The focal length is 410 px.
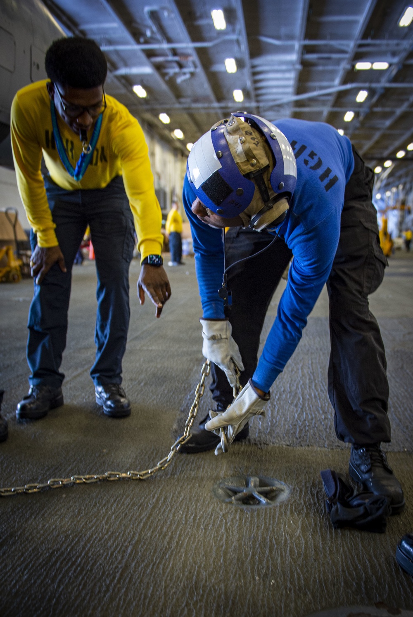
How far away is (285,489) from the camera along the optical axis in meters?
1.58

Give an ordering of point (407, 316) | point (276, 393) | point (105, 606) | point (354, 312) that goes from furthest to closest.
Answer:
point (407, 316)
point (276, 393)
point (354, 312)
point (105, 606)

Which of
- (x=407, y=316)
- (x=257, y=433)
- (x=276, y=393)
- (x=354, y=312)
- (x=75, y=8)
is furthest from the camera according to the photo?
(x=75, y=8)

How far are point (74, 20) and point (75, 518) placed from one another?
1313 cm

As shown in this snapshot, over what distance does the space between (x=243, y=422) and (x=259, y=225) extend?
75 centimetres

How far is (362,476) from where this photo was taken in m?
1.55

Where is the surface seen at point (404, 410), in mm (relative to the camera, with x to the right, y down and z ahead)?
(1111, 570, 2316)

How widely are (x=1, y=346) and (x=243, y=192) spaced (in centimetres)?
328

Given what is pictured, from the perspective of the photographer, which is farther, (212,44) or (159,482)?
(212,44)

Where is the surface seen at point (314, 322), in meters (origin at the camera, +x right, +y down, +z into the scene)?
(1.24, 0.17, 4.73)

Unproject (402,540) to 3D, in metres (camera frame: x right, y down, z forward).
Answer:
(0.58, 0.68, 1.21)

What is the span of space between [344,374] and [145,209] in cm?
126

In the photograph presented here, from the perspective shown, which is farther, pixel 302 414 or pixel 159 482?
pixel 302 414

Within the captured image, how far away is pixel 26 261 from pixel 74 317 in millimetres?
7355

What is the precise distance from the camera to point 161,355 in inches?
136

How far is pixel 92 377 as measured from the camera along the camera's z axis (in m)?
2.38

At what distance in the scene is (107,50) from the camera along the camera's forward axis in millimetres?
12469

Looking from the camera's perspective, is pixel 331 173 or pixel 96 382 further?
pixel 96 382

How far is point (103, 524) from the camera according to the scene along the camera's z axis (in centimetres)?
137

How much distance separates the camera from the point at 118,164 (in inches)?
88.4

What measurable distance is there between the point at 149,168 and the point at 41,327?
41.0 inches

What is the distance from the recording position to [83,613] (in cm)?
103

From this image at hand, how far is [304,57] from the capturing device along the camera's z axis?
1248 centimetres
